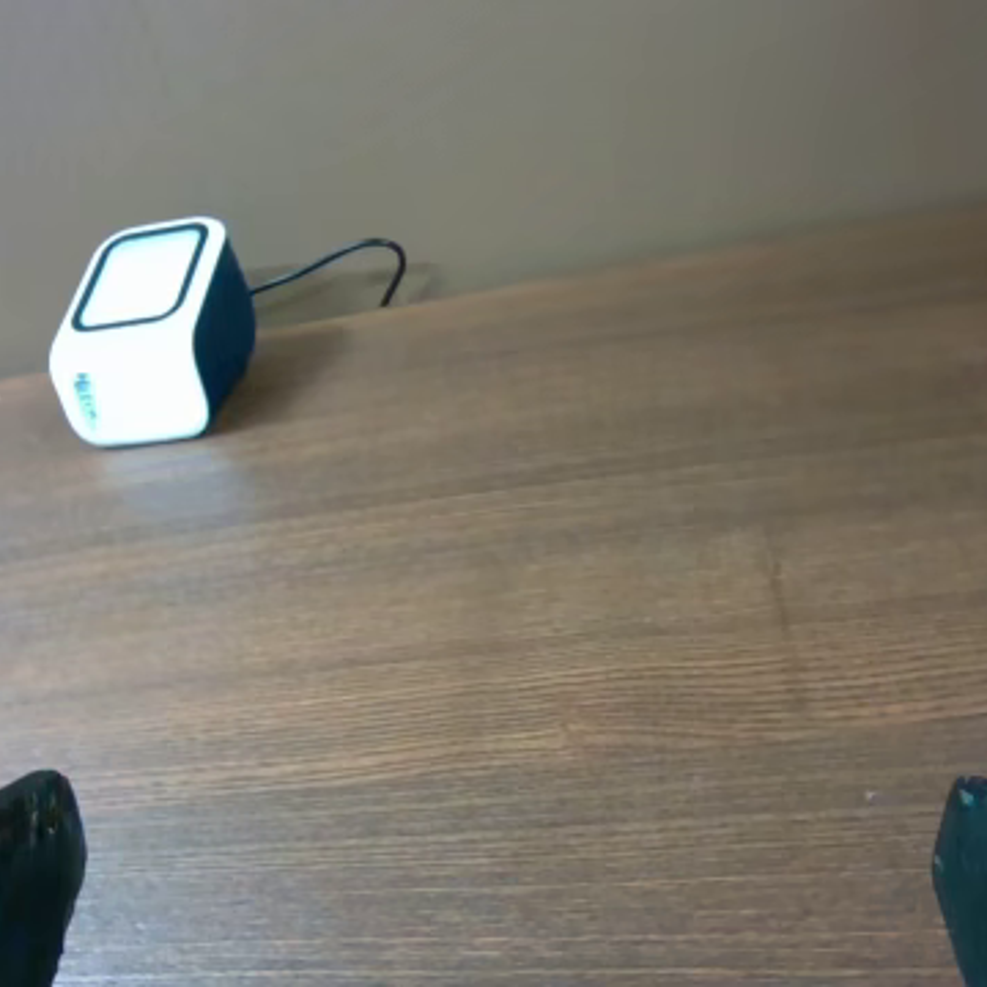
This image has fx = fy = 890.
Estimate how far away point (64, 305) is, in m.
0.62
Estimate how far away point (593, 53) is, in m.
0.52
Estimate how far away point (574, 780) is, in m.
0.27
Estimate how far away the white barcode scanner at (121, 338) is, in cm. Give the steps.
True size ~ 11.3 cm
Endpoints: (49, 351), (252, 317)
Size in the image = sqrt((252 - 49)**2 + (351 - 317)**2) = 206 px
Depth = focal length * true size / size in the image = 890 * 11.3 / 206 = 48.8 cm
